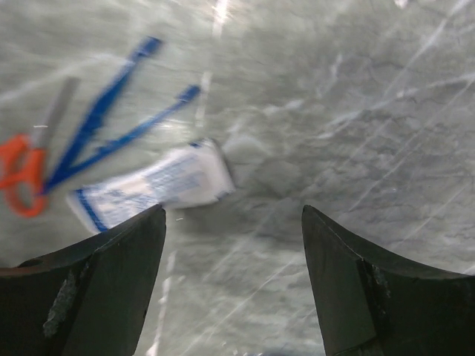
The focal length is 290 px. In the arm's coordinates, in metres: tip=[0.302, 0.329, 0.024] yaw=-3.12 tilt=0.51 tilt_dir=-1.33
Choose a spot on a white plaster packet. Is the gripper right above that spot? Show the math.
White plaster packet: at (191, 177)
Spot straight below the gripper: (234, 206)
Error right in the image ~ -0.023 m
Error up in the image ~ 0.015 m
Image right, in the arm's axes = (cos(yaw), sin(yaw)) = (cos(-3.12), sin(-3.12)) = (-1.000, -0.022)
Image up, in the arm's axes = (-sin(yaw), cos(yaw)) = (0.022, -1.000)
Move = error right * image right + error up * image up = -0.023 * (-1.000, -0.022) + 0.015 * (0.022, -1.000) = (0.023, -0.014) m
Goal = tip + move = (0.302, 0.329) + (0.023, -0.014) = (0.325, 0.315) m
Distance to move = sqrt(0.023**2 + (-0.014)**2) = 0.027 m
Lined up (within 0.02 m)? 0.027 >= 0.02, so no
